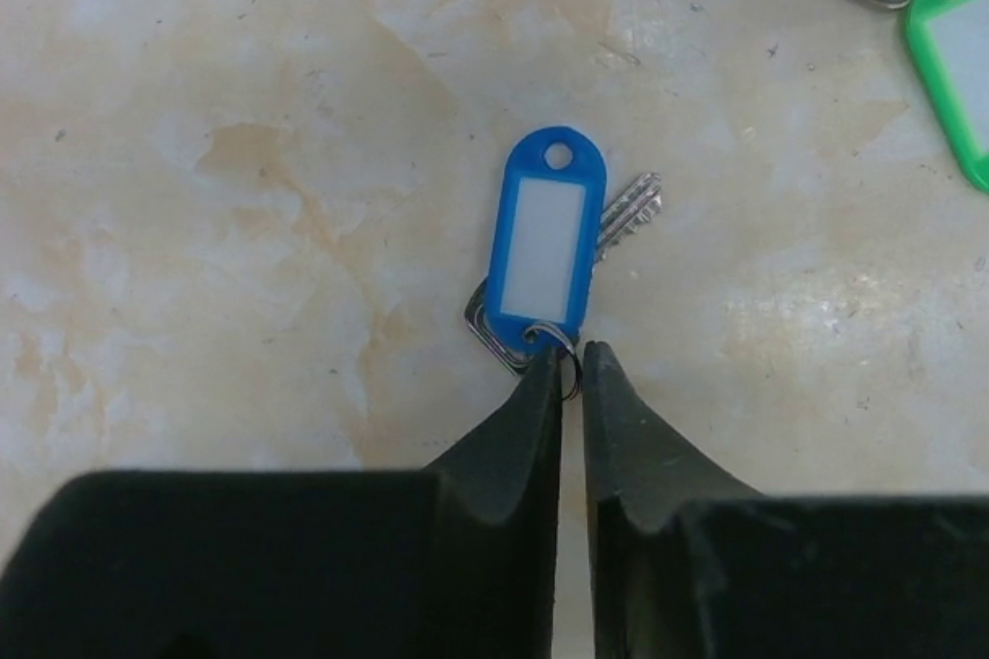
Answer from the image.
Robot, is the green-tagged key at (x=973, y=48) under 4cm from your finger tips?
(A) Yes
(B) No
(B) No
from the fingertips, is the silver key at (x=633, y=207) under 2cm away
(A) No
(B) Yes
(A) No
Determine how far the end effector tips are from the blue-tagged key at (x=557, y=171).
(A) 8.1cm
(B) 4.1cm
(B) 4.1cm
